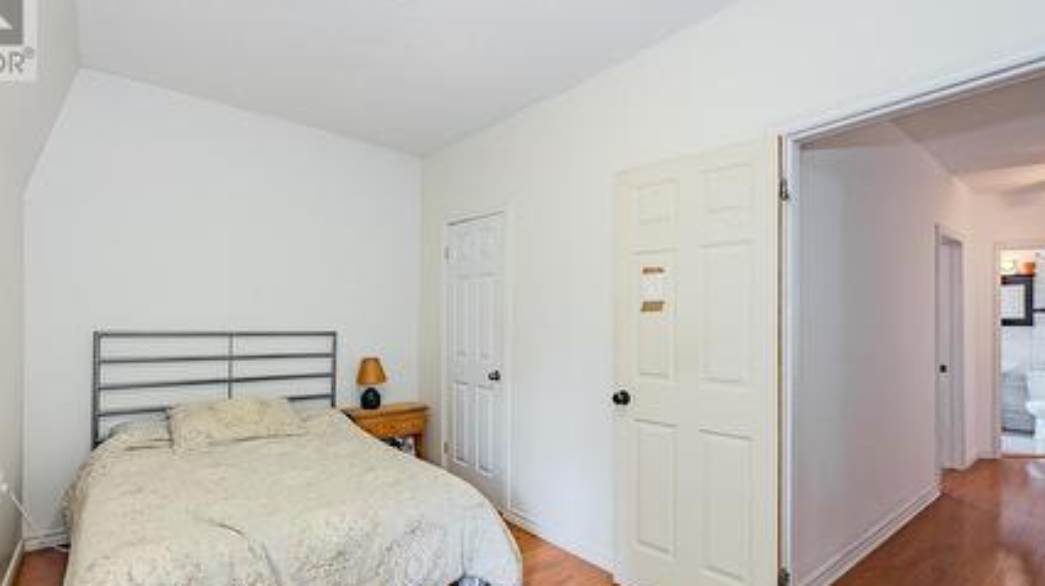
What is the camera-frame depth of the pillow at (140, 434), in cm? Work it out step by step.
Edges: (102, 442), (169, 436)
Physical size across the view ≈ 37.1 cm
Size in pixels = √((169 − 102)² + (442 − 436)²) = 67 px
Focal length ≈ 540 px
Depth = focal length × physical size ÷ size in pixels = 540 × 37.1 ÷ 67 = 299.0 cm
